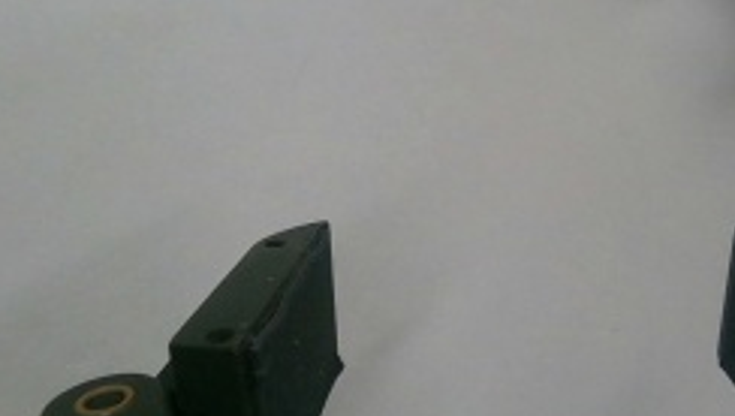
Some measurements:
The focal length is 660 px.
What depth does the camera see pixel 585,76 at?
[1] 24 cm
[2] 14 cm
[1] 24 cm

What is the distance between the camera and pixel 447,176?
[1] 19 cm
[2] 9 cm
[1] 19 cm

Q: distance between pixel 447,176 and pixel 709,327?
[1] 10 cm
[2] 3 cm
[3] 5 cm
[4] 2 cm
[1] 10 cm

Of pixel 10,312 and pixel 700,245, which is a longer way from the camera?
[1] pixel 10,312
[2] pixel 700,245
[2] pixel 700,245

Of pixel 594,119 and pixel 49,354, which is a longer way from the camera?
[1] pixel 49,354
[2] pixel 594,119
[2] pixel 594,119

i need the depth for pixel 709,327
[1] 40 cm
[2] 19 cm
[2] 19 cm

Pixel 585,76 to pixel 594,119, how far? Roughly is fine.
2 cm

